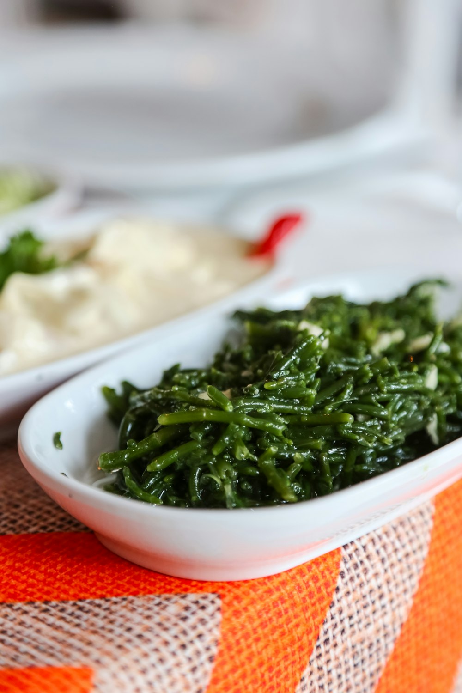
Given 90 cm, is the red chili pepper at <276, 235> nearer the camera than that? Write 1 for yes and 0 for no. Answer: 1
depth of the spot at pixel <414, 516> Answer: about 34 cm
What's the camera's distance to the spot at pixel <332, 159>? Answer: about 58 cm
